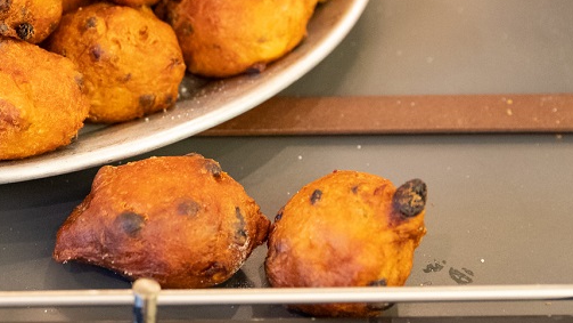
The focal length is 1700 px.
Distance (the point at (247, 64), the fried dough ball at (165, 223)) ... 4.9 inches
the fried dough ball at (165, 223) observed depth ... 28.6 inches
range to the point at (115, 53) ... 31.4 inches
